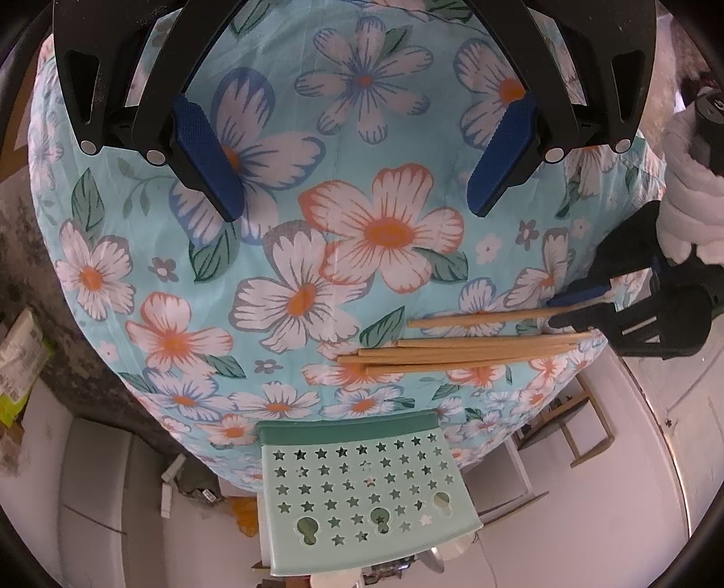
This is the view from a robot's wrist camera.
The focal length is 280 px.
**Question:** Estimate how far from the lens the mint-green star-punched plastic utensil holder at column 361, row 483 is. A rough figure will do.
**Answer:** Close to 0.19 meters.

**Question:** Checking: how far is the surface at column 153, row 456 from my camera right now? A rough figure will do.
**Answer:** Approximately 1.30 meters.

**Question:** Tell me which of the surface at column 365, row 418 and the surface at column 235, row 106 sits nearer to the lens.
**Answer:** It's the surface at column 235, row 106.

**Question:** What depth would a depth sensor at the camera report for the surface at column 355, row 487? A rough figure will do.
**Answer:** That's 0.19 meters.

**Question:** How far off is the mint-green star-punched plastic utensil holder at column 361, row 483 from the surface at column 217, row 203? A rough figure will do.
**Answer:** roughly 0.22 meters

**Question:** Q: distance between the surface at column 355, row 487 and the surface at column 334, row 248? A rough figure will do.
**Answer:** The distance is about 0.19 meters.

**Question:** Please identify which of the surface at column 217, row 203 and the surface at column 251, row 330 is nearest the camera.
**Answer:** The surface at column 217, row 203 sits closer.

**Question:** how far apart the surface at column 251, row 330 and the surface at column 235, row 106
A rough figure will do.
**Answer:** 0.11 meters or so.

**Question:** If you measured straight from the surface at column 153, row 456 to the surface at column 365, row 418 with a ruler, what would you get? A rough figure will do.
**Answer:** Somewhere around 2.05 meters.

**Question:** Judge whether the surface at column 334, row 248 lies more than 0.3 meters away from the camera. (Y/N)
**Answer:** N

